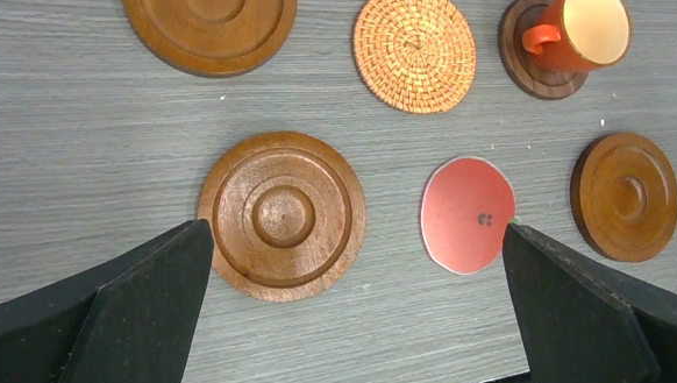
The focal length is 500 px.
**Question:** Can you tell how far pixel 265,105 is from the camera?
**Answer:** 33.7 centimetres.

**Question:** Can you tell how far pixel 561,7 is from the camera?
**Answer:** 33.8 centimetres.

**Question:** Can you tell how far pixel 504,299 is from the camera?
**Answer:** 38.0 centimetres.

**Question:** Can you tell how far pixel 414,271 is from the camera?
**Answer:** 36.0 centimetres.

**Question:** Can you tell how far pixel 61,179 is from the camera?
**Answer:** 30.1 centimetres.

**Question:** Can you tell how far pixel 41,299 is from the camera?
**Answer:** 9.0 centimetres.

